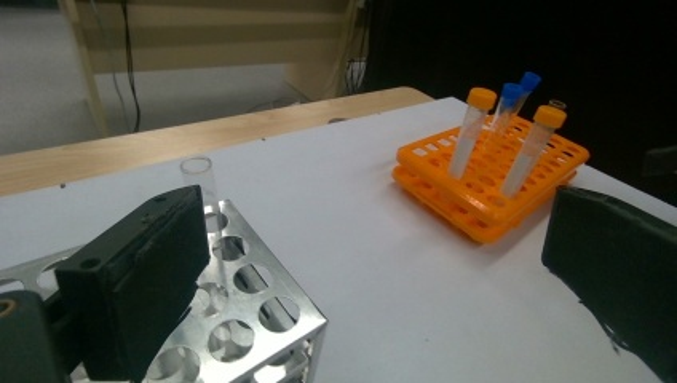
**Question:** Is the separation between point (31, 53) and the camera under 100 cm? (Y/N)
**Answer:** N

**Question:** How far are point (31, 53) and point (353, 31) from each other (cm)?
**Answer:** approx. 200.5 cm

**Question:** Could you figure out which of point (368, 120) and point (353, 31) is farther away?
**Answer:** point (353, 31)

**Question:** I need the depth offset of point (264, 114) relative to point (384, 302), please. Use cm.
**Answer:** approx. 25.3 cm

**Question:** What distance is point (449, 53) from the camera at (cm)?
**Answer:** approx. 132.8 cm

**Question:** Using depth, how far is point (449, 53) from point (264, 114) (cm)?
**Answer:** approx. 106.0 cm

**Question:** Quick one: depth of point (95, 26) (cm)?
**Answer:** approx. 118.9 cm

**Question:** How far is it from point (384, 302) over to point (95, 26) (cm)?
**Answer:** approx. 143.5 cm

